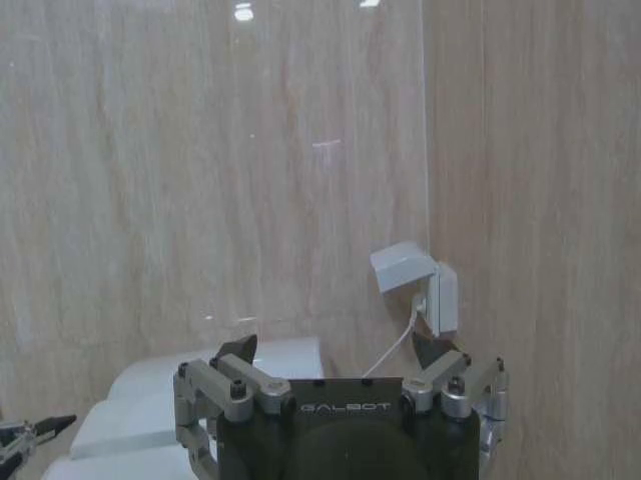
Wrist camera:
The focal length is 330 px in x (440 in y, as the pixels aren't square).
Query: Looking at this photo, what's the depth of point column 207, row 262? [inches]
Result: approximately 29.9in
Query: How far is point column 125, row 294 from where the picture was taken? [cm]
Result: approximately 76.3cm
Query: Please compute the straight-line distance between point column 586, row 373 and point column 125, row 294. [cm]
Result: approximately 85.6cm
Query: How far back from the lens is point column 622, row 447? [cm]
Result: approximately 31.0cm
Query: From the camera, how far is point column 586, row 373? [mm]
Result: approximately 344mm
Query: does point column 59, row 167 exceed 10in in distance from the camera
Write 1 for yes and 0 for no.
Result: 1
